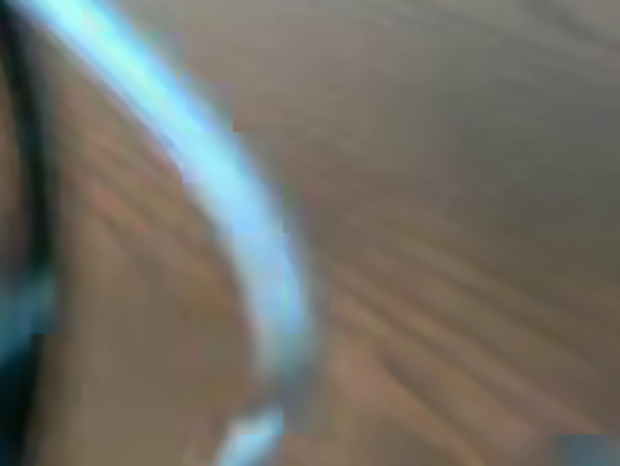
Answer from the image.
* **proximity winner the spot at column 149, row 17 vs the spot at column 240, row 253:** spot at column 240, row 253
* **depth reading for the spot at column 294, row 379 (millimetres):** 367
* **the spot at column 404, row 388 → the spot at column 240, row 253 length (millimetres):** 99
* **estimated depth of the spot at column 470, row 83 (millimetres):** 478
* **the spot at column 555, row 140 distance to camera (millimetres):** 436
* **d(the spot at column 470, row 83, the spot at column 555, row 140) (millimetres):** 58
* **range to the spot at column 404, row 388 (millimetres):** 355
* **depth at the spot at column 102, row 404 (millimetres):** 374
